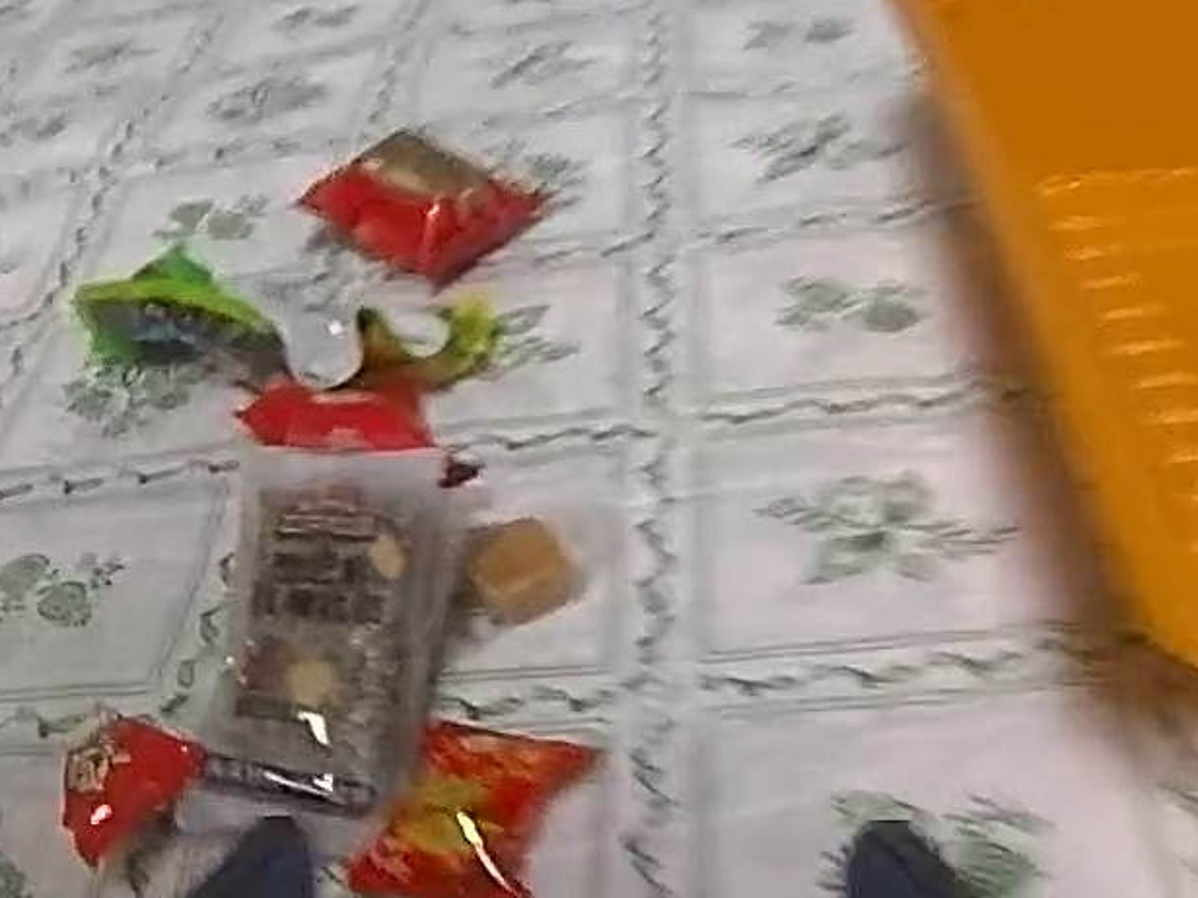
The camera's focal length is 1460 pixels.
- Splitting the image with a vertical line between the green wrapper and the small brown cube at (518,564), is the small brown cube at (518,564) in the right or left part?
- right
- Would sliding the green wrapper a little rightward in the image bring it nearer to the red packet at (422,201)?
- yes
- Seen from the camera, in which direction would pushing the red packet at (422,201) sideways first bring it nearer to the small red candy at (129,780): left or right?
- left
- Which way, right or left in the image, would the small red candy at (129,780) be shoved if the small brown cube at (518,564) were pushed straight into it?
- left
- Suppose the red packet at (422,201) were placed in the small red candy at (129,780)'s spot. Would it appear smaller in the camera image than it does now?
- no
